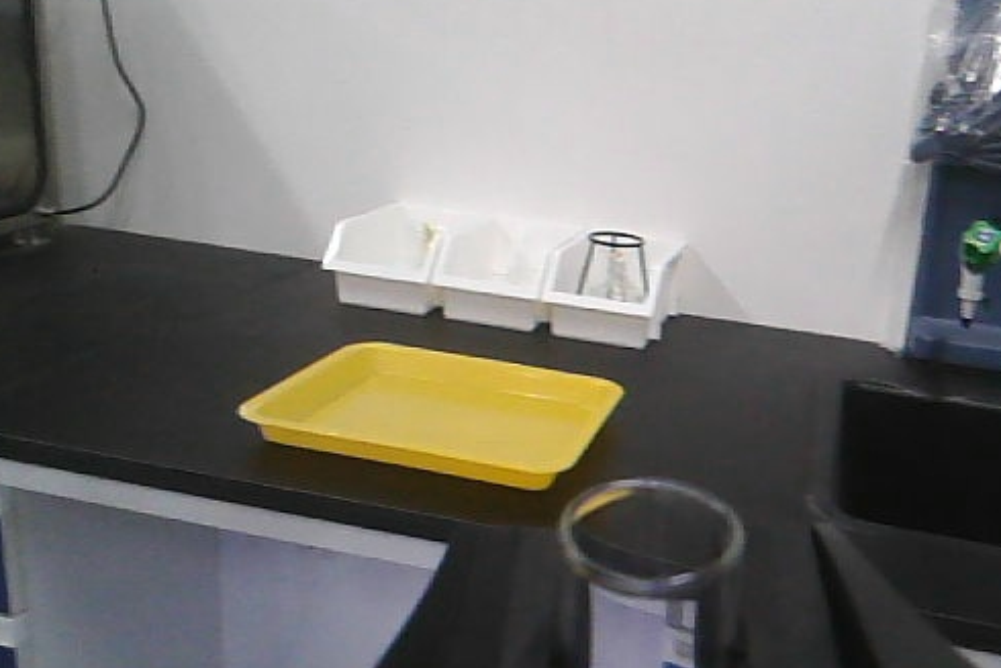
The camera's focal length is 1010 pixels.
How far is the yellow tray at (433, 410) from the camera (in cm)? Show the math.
Real size: about 33.2 cm
Endpoints: (281, 384), (591, 438)
Size in pixels = sqrt((591 - 281)^2 + (438 - 384)^2) = 315 px
Distance = focal length * real size / size in pixels = 1010 * 33.2 / 315 = 106.5 cm
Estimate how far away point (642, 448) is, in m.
1.048
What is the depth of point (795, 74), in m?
1.438
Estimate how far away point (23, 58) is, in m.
1.505
